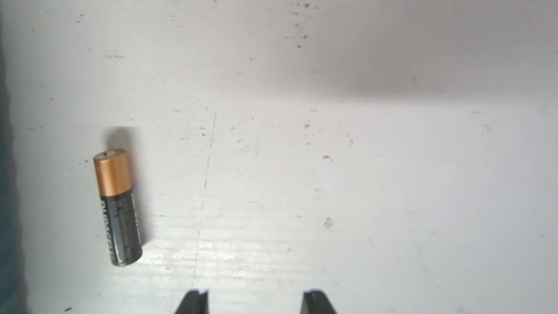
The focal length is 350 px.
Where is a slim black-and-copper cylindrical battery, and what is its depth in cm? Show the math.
Position in the image: (111, 163)
Edge pixels: (109, 149), (129, 264)
Span in pixels = sqrt((129 - 109)^2 + (264 - 149)^2) = 117 px
Actual span ≈ 4.9 cm
Distance from the camera = focal length * actual span / span in pixels = 350 * 4.9 / 117 = 14.7 cm
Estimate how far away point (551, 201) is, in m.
0.147
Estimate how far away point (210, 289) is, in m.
0.168
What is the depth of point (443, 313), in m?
0.161
